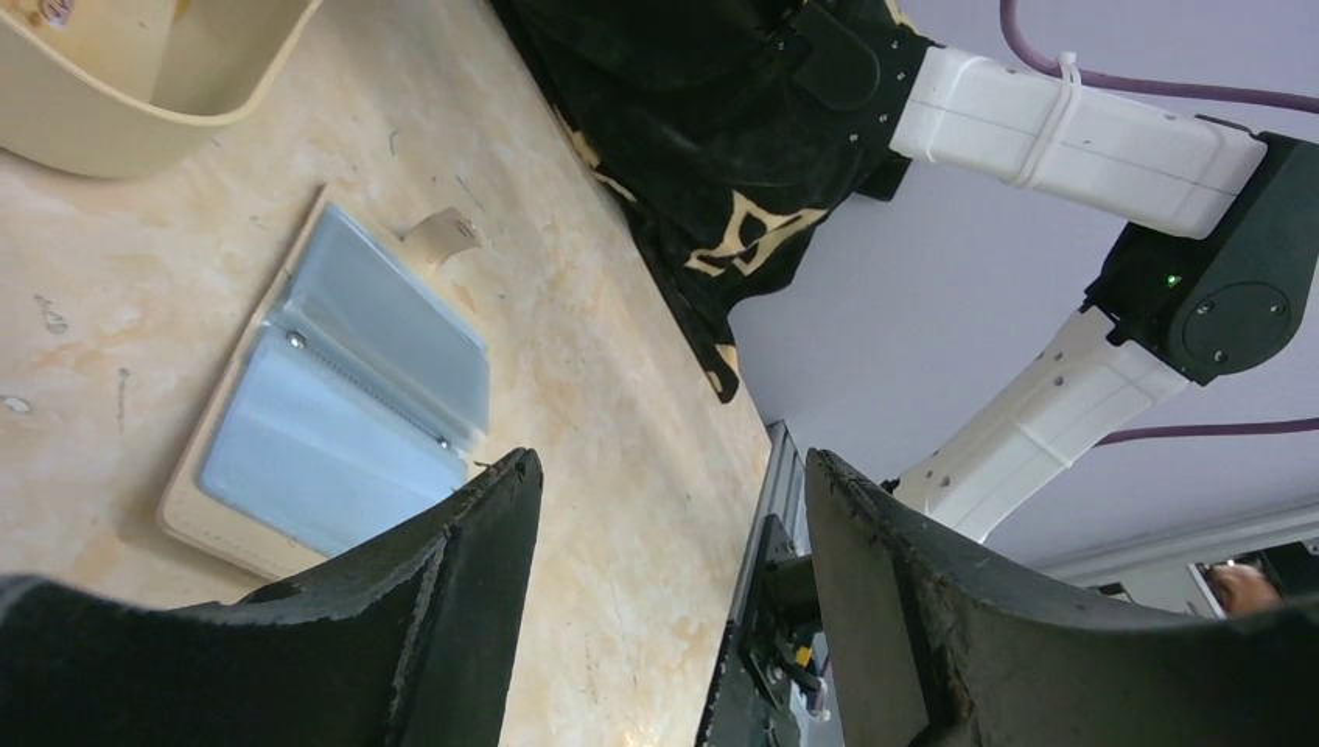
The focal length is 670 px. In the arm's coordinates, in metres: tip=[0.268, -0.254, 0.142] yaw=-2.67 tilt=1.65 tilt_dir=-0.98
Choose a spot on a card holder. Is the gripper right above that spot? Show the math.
Card holder: at (358, 389)
Spot straight below the gripper: (291, 619)
Offset right in the picture ≈ -0.016 m, ignoring height (the point only appears right of the landing spot because of the viewpoint)
Offset up in the picture ≈ 0.078 m
Picture right, in the arm's axes = (cos(yaw), sin(yaw)) = (cos(-2.67), sin(-2.67)) = (-0.891, -0.454)
Picture up, in the arm's axes = (-sin(yaw), cos(yaw)) = (0.454, -0.891)
Move = offset right × picture right + offset up × picture up = -0.016 × (-0.891, -0.454) + 0.078 × (0.454, -0.891) = (0.050, -0.062) m
Goal = tip + move = (0.268, -0.254) + (0.050, -0.062) = (0.318, -0.316) m
Distance to move = √(0.050² + (-0.062)²) = 0.080 m
Lined up (within 0.02 m)? 0.080 ≥ 0.02, so no
